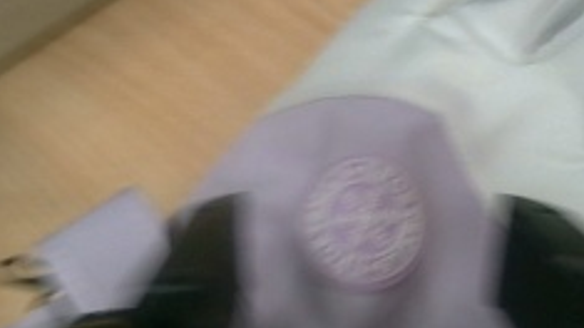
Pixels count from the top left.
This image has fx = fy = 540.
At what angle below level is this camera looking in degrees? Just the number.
55

